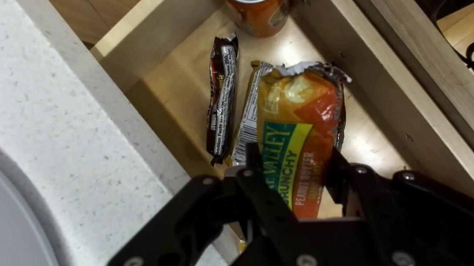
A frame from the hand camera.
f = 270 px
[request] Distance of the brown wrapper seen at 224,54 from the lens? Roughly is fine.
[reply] It's roughly 27 centimetres from the lens.
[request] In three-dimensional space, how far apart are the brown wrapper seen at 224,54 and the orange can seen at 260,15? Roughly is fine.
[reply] They're about 7 centimetres apart.
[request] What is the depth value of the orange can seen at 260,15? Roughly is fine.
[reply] 21 centimetres, roughly.
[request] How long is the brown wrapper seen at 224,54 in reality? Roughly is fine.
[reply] 13 centimetres or so.
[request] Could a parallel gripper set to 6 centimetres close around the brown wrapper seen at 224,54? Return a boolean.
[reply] true
